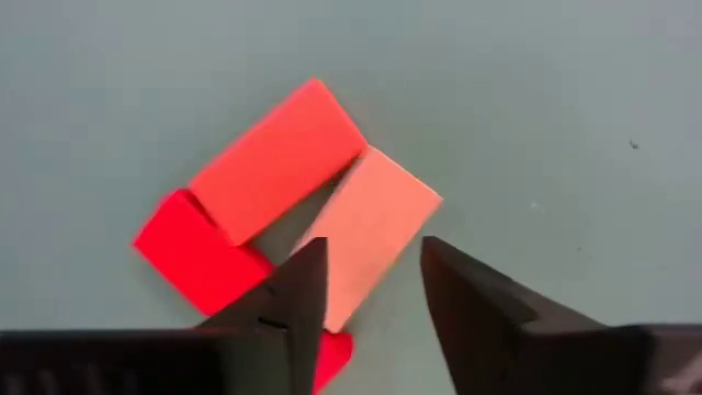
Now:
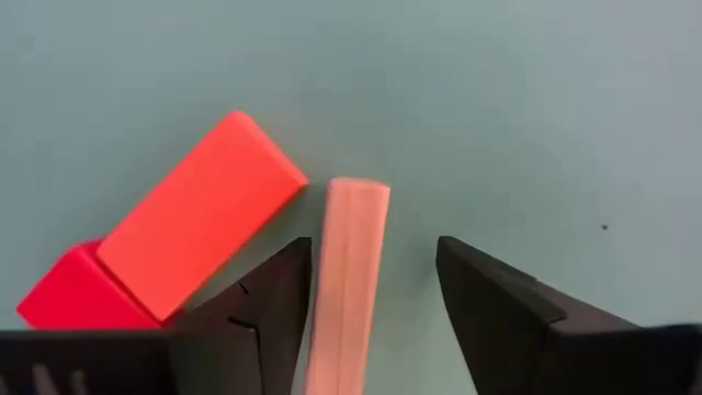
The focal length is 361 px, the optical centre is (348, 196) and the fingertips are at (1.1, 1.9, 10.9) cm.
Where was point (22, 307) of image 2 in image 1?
[138, 243]
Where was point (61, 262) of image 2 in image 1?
[166, 204]
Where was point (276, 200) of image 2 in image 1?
[342, 152]
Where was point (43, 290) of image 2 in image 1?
[153, 227]
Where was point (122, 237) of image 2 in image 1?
[212, 174]
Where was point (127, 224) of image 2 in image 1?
[218, 163]
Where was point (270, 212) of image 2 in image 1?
[336, 162]
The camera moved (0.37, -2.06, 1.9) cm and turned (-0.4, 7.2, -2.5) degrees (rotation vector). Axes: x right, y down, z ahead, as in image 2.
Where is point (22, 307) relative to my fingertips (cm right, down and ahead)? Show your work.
In image 1: (138, 243)
Lens distortion: small
Corrected for the turn = (138, 243) rotated by (0.4, -7.2, 2.5) degrees = (70, 233)
Disparity in y = 233 - 307 = -74 px
Pixels from centre = 233 - 196 = 37 px
Depth = (focal length · move down - pixels from centre · move ahead) / disparity = (361 · (-2.06) - 37 · 1.9) / (-74) = (-743.66 - 70.3) / (-74) = -813.96 / (-74) = 11.0 cm
Right of the camera = (x - centre x) · depth / focal length = (22 - 348) · 11.0 / 361 = -9.9 cm
Down from the camera = (y - centre y) · depth / focal length = (307 - 196) · 11.0 / 361 = 3.4 cm
From the fingertips = (right, down, depth) - fingertips = (-9.9, 3.4, 11.0) - (1.1, 1.9, 10.9) = (-11.0, 1.5, 0.1) cm
Would closing now pinch that exact spot? no
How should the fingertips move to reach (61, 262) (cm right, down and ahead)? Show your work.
In image 1: (166, 204)
Lens distortion: small
Corrected for the turn = (166, 204) rotated by (0.4, -7.2, 2.5) degrees = (105, 192)
Disparity in y = 192 - 262 = -70 px
Pixels from centre = 192 - 196 = -4 px
Depth = (focal length · move down - pixels from centre · move ahead) / disparity = (361 · (-2.06) - (-4) · 1.9) / (-70) = (-743.66 - (-7.6)) / (-70) = -736.06 / (-70) = 10.5 cm
Right of the camera = (x - centre x) · depth / focal length = (61 - 348) · 10.5 / 361 = -8.3 cm
Down from the camera = (y - centre y) · depth / focal length = (262 - 196) · 10.5 / 361 = 1.9 cm
From the fingertips = (right, down, depth) - fingertips = (-8.3, 1.9, 10.5) - (1.1, 1.9, 10.9) = (-9.4, 0.0, -0.4) cm
Would closing now pinch that exact spot? no
